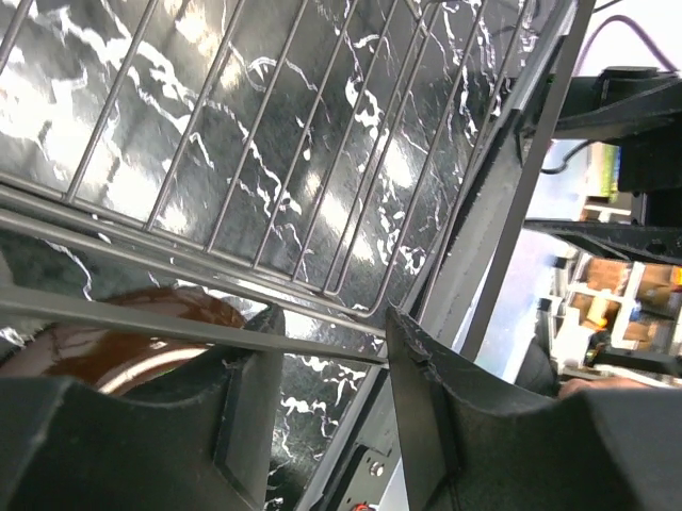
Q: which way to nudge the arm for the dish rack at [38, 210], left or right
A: left
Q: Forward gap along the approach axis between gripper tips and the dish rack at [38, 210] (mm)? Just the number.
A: 28
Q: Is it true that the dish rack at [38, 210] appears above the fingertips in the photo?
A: yes
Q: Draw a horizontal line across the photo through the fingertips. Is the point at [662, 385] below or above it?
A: below
